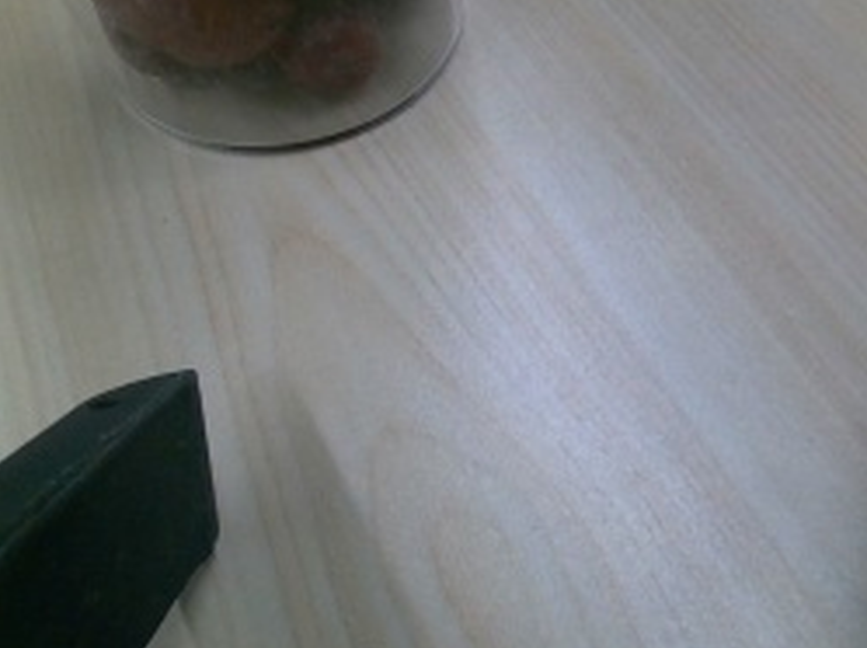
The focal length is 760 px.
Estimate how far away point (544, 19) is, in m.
0.140
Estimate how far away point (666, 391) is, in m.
0.105
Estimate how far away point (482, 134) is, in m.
0.127
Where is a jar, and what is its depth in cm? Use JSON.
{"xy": [280, 33], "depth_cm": 10.9}
